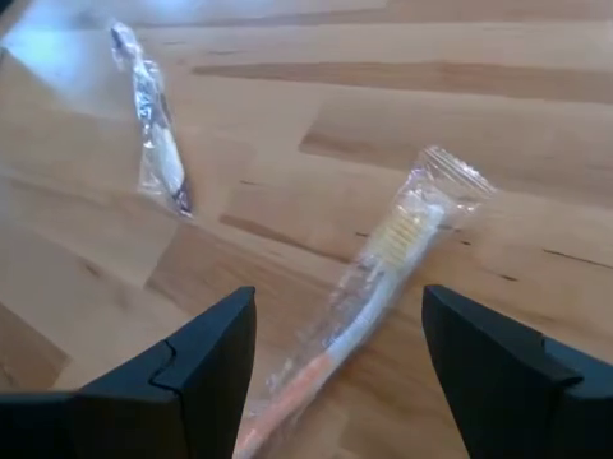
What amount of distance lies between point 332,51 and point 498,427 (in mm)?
208

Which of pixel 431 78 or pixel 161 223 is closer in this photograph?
pixel 431 78

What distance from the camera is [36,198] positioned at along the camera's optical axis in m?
0.279

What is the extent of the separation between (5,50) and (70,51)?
132mm

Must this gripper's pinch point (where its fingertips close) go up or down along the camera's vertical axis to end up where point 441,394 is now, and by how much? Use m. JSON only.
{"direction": "down", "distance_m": 0.034}

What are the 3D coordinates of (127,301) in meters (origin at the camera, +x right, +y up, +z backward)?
(-0.088, -0.035, -0.203)

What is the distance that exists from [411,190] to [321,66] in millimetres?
100

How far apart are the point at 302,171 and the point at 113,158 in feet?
0.460

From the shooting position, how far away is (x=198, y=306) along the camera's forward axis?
7.26 inches

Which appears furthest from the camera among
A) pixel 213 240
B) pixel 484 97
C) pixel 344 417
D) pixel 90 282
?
pixel 90 282

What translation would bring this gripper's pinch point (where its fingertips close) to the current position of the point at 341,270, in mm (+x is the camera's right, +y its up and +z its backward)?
(3, 2, -56)

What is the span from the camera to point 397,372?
13.9 centimetres

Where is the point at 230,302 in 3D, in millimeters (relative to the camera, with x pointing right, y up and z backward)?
(-17, -16, -93)

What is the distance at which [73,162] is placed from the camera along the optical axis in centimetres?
28.2

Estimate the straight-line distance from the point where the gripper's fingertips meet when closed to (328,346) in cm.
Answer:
4.9

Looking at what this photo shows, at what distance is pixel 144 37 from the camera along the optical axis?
0.326 metres

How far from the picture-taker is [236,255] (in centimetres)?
19.0

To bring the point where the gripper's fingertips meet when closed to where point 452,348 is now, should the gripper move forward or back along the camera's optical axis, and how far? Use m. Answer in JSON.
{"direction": "back", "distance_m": 0.021}

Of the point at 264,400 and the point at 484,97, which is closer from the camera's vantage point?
the point at 264,400

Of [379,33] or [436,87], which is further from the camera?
[379,33]

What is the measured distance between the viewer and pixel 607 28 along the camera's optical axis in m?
0.169

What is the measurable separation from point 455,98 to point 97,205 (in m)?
0.207

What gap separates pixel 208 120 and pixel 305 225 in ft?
0.344

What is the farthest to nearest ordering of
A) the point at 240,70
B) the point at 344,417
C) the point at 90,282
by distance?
the point at 240,70, the point at 90,282, the point at 344,417

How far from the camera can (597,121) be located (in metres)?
0.153

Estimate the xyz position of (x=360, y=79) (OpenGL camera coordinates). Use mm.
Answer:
(28, 77, -211)

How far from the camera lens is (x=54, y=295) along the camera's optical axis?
22.6 cm
